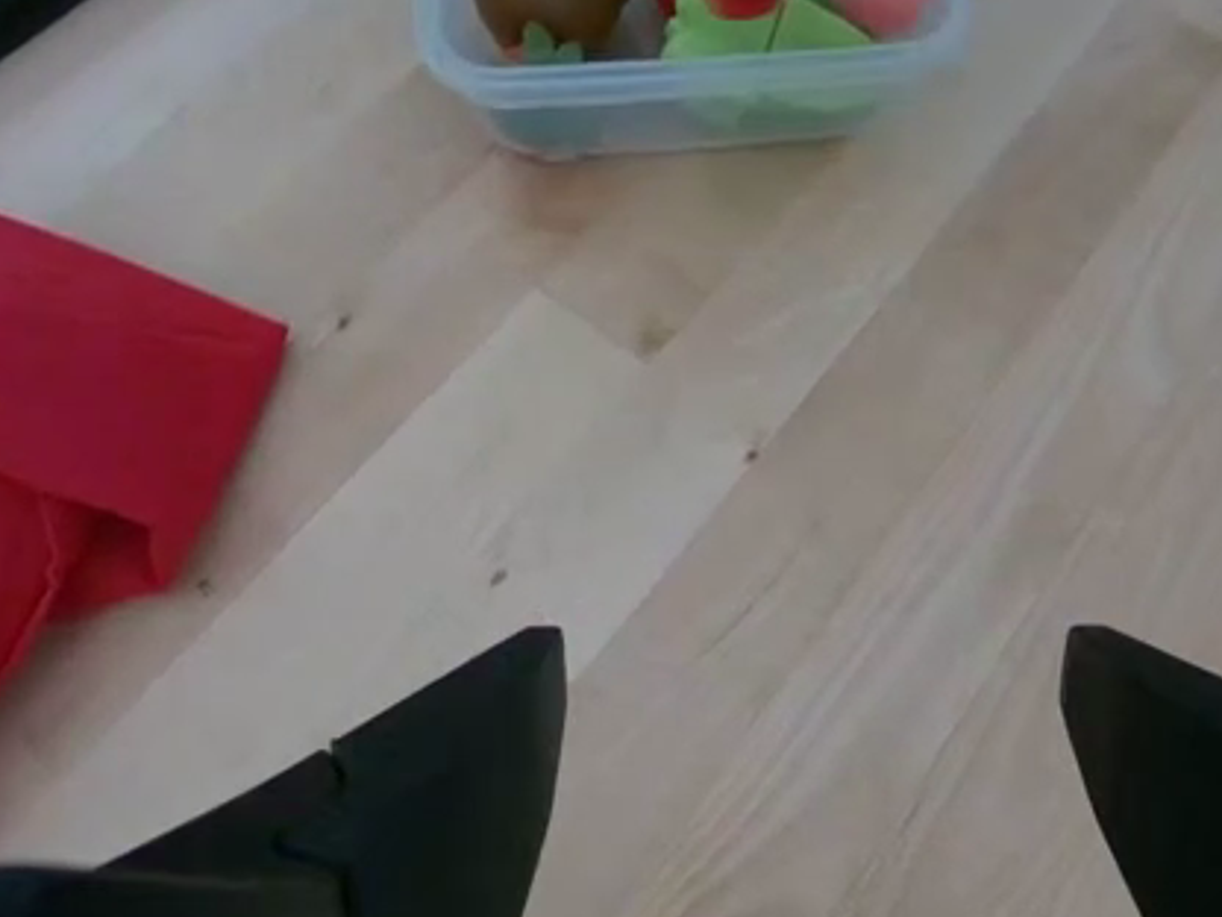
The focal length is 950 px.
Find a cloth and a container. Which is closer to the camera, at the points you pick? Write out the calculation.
Cloth: at (27, 386), depth ≈ 24.1 cm
Container: at (600, 107), depth ≈ 30.9 cm
Depths: 24.1 < 30.9
Closer: cloth
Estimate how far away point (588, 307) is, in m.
0.311
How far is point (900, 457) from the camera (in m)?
0.299
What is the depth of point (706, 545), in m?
0.285
